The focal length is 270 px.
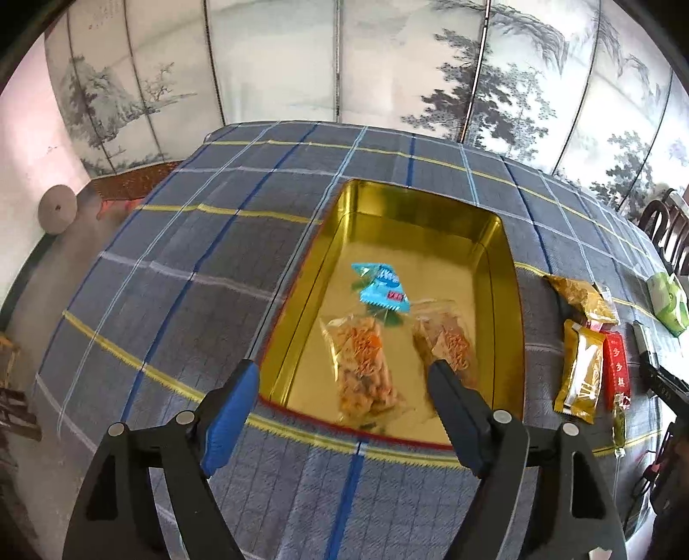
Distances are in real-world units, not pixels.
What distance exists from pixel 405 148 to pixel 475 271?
293 mm

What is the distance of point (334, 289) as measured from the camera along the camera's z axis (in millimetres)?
249

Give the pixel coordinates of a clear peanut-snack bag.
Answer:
[364,362]

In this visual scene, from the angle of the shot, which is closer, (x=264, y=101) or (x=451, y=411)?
(x=451, y=411)

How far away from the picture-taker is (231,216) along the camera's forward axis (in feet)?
1.02

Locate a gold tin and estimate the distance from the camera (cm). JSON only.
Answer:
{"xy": [504, 301], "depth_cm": 21.0}

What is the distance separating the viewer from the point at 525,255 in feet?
0.92

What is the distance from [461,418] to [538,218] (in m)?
0.41

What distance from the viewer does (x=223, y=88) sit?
0.76 meters

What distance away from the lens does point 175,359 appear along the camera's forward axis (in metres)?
0.20

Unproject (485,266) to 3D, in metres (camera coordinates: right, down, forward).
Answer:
(0.159, -0.030, 0.266)

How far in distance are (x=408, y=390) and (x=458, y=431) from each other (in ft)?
0.41

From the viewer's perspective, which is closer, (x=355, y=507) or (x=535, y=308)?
(x=355, y=507)

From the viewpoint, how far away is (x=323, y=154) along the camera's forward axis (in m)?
0.41

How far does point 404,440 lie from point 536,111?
1.15m

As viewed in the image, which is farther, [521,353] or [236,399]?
[521,353]

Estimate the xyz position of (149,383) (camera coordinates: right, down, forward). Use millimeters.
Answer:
(-176, 82, 184)

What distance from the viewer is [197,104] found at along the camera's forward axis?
0.81 meters

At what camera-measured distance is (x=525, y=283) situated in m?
0.26

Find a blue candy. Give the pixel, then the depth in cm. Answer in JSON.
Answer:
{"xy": [381, 286], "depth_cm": 21.4}
